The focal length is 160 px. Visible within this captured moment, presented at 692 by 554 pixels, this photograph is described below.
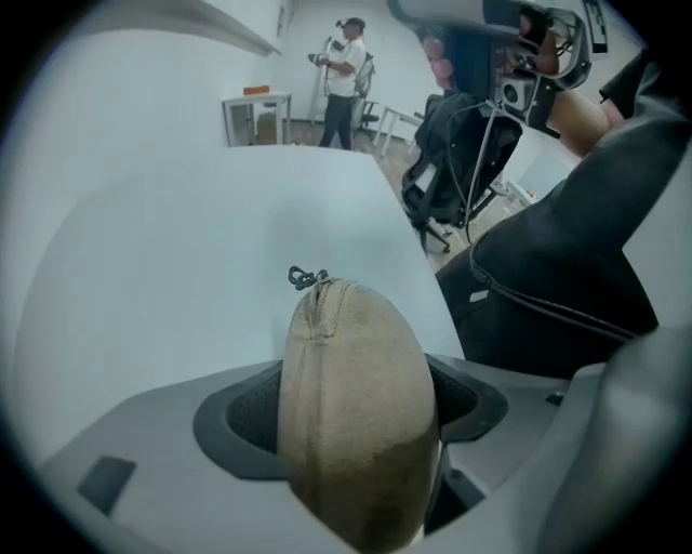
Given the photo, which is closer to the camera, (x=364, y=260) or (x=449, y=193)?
(x=364, y=260)

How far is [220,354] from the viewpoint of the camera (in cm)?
11.3

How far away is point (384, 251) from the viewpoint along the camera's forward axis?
0.686ft

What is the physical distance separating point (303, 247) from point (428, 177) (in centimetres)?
93.0

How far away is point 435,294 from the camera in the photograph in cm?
19.6

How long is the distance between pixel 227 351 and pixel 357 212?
0.231 meters

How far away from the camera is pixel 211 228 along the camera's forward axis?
0.549ft

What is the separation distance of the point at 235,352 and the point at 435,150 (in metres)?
1.003

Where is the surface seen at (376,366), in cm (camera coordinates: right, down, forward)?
(1.0, 3.7, 6.2)

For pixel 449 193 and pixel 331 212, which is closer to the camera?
pixel 331 212

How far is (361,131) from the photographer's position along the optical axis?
7.782 feet

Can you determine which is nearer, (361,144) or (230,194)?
(230,194)

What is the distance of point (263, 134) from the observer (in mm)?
1880

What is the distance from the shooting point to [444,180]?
0.727 m

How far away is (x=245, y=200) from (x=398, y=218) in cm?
23.4

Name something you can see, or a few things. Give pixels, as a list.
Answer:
- tan glasses case (356, 423)

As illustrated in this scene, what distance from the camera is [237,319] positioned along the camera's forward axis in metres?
0.131

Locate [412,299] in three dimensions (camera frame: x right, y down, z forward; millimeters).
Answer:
(72, 25, 186)
